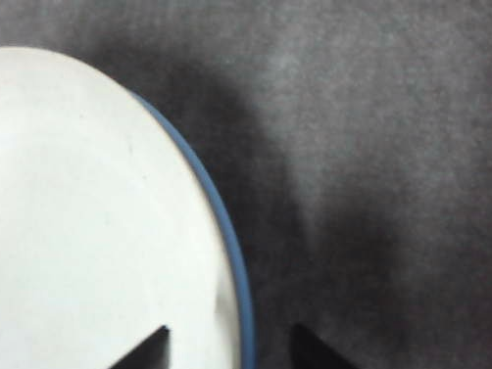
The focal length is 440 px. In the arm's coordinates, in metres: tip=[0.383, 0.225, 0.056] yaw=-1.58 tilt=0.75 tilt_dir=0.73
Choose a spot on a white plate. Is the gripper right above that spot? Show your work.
White plate: at (43, 245)
Going straight down, the gripper lands at: (231, 339)
Gap right in the image: about -0.088 m
Gap up in the image: about 0.032 m
Image right, in the arm's axes = (cos(yaw), sin(yaw)) = (cos(-1.58), sin(-1.58)) = (-0.009, -1.000)
Image up, in the arm's axes = (-sin(yaw), cos(yaw)) = (1.000, -0.009)
Move = gap right * image right + gap up * image up = -0.088 * (-0.009, -1.000) + 0.032 * (1.000, -0.009) = (0.033, 0.088) m
Goal = tip + move = (0.383, 0.225) + (0.033, 0.088) = (0.416, 0.313) m
Length of the move = sqrt(0.033^2 + 0.088^2) = 0.094 m
Lined up (within 0.02 m)? 0.094 >= 0.02, so no
